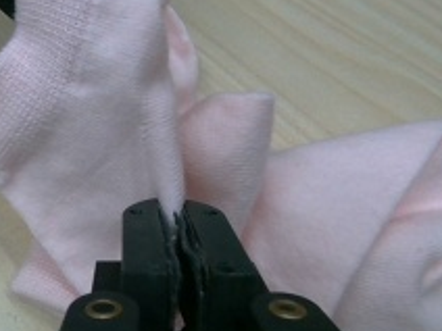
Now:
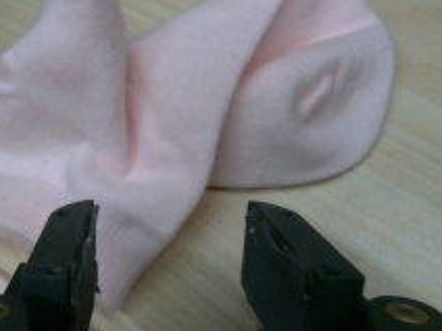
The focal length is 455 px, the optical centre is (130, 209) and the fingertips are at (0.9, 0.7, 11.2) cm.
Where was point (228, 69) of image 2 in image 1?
[365, 226]
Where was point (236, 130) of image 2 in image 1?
[356, 287]
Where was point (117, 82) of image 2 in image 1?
[248, 206]
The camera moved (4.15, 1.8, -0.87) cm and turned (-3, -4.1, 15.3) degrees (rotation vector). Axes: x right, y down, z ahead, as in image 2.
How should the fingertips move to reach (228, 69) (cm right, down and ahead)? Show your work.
In image 1: (365, 226)
Lens distortion: small
Corrected for the turn = (365, 226) rotated by (3, 4.1, -15.3) degrees = (401, 133)
Parallax in x = 401 - 228 = 173 px
Pixels from centre = 401 - 130 = 271 px
Depth = (focal length * move right - pixels from centre * move ahead) / parallax = (455 * 4.15 - 271 * (-0.87)) / 173 = (1888.25 - (-235.77)) / 173 = 2124.02 / 173 = 12.3 cm
Right of the camera = (x - centre x) * depth / focal length = (228 - 130) * 12.3 / 455 = 2.6 cm
Down from the camera = (y - centre y) * depth / focal length = (69 - 209) * 12.3 / 455 = -3.8 cm
From the fingertips = (right, down, depth) - fingertips = (2.6, -3.8, 12.3) - (0.9, 0.7, 11.2) = (1.7, -4.5, 1.1) cm
Would closing now pinch that exact spot? no
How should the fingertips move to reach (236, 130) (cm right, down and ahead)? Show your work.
In image 1: (356, 287)
Lens distortion: small
Corrected for the turn = (356, 287) rotated by (3, 4.1, -15.3) degrees = (407, 197)
Parallax in x = 407 - 236 = 171 px
Pixels from centre = 407 - 130 = 277 px
Depth = (focal length * move right - pixels from centre * move ahead) / parallax = (455 * 4.15 - 277 * (-0.87)) / 171 = (1888.25 - (-240.99)) / 171 = 2129.24 / 171 = 12.5 cm
Right of the camera = (x - centre x) * depth / focal length = (236 - 130) * 12.5 / 455 = 2.9 cm
Down from the camera = (y - centre y) * depth / focal length = (130 - 209) * 12.5 / 455 = -2.2 cm
From the fingertips = (right, down, depth) - fingertips = (2.9, -2.2, 12.5) - (0.9, 0.7, 11.2) = (2.0, -2.9, 1.3) cm
Would closing now pinch that exact spot? no
